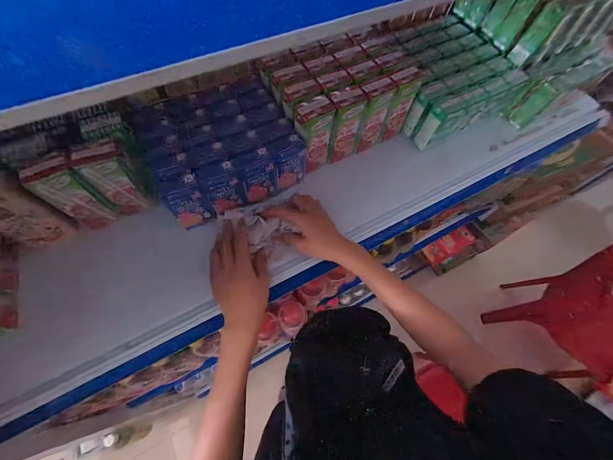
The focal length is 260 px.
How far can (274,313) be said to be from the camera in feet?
1.881

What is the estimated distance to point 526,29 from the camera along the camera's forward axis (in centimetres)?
44.6

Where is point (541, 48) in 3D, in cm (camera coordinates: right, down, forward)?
(39.8, -30.7, 44.5)

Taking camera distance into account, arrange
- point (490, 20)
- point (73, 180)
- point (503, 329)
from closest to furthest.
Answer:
point (73, 180), point (490, 20), point (503, 329)

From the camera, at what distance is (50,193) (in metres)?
0.328

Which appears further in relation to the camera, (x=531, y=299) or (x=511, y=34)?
(x=531, y=299)

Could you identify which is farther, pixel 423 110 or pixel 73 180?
pixel 423 110

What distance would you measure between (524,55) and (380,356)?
0.561 metres

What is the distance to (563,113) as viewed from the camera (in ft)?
1.797

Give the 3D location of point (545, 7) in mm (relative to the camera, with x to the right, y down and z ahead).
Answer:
(376, -350, 414)

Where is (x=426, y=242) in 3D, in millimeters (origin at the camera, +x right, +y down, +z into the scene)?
(392, 41, 858)

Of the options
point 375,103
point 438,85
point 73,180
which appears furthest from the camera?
point 438,85

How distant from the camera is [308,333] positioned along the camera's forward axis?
0.363 m

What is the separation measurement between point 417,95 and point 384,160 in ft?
0.519

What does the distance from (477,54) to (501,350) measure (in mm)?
1415

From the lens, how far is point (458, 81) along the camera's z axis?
0.447 meters

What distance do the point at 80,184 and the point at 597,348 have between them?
71.29 inches

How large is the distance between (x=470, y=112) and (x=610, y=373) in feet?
4.754

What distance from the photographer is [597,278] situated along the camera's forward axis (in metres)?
1.001

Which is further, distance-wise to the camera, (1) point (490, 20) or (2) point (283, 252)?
(1) point (490, 20)

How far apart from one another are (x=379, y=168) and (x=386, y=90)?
212mm

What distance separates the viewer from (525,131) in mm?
533

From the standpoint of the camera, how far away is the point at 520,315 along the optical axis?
122.3 centimetres
